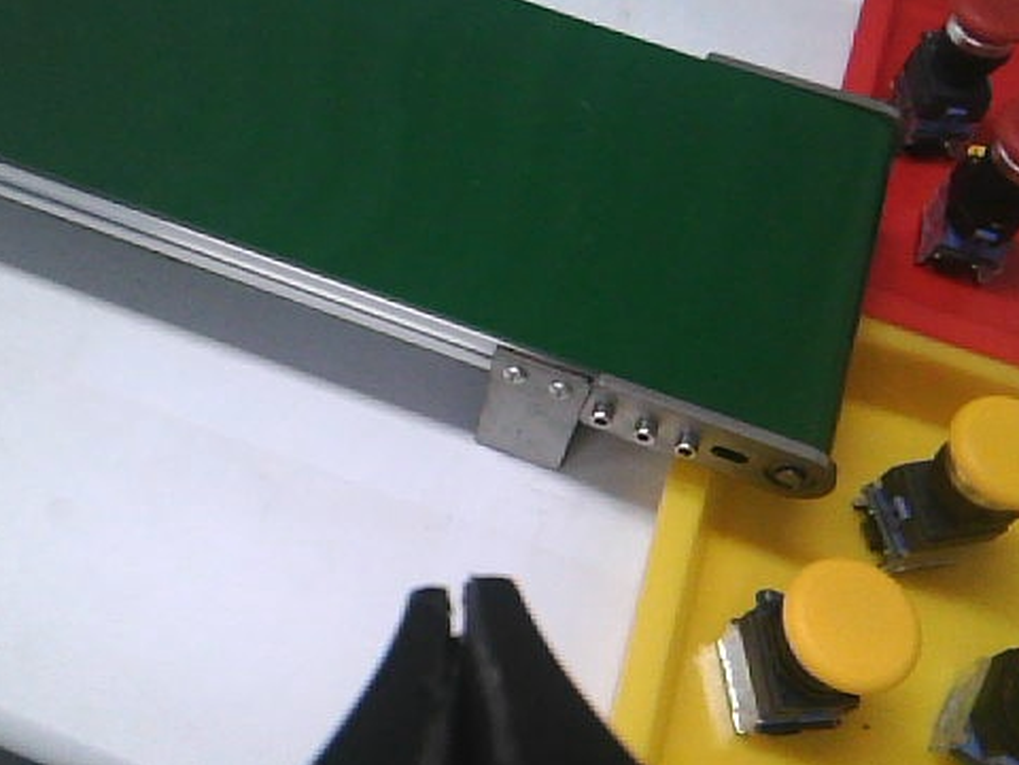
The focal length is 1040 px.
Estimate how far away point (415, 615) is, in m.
0.107
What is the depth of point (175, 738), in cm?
33.5
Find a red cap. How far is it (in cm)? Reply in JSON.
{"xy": [994, 5], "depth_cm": 42.0}
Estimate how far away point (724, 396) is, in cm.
33.2
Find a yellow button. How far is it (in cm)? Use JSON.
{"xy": [852, 627], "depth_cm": 29.2}
